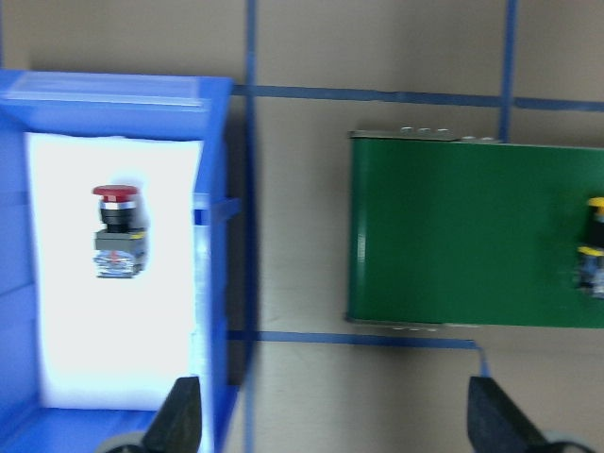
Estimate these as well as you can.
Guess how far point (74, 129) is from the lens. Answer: 39.0 cm.
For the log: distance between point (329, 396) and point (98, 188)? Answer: 29.8 cm.
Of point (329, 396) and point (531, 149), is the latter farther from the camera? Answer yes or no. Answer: No.
